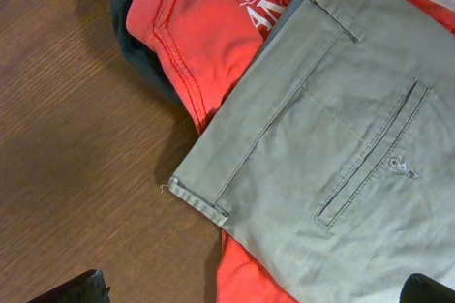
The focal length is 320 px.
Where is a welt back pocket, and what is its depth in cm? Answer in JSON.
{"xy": [356, 175], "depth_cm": 23.7}
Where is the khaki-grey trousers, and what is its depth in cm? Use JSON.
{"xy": [374, 166], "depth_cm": 23.8}
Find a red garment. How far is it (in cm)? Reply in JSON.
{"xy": [199, 33], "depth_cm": 21.2}
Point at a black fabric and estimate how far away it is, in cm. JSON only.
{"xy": [141, 57], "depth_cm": 21.3}
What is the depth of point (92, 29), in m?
0.259
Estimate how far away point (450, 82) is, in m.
0.249
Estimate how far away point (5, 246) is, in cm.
23.3
